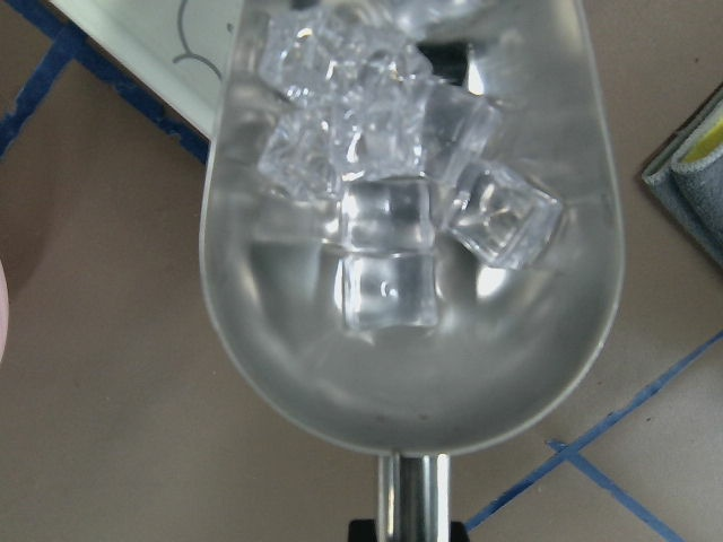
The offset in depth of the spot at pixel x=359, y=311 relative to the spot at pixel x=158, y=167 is -13.6 centimetres.
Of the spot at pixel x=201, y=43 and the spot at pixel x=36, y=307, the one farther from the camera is the spot at pixel x=36, y=307.
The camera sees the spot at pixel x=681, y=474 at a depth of 39.5 centimetres.
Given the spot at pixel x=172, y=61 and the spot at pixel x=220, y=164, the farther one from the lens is the spot at pixel x=172, y=61.
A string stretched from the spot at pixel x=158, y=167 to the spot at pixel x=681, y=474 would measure 42.4 centimetres.
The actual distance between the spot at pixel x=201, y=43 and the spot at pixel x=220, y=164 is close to 13.3 centimetres.
